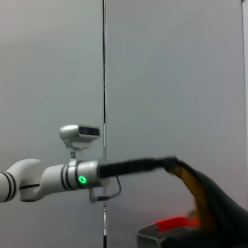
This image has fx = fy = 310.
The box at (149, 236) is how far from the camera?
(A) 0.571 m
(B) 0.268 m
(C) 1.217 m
(A) 0.571 m
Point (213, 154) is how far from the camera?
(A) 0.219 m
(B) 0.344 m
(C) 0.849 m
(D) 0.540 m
(C) 0.849 m
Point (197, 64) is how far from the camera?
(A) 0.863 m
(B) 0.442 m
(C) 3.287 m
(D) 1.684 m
(A) 0.863 m
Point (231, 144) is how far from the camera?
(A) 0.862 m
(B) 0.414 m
(A) 0.862 m
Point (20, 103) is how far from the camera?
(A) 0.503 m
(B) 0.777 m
(B) 0.777 m
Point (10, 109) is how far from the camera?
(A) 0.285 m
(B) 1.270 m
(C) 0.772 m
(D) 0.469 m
(C) 0.772 m
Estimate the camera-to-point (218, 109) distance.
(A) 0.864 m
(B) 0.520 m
(A) 0.864 m
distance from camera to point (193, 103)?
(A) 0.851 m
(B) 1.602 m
(A) 0.851 m
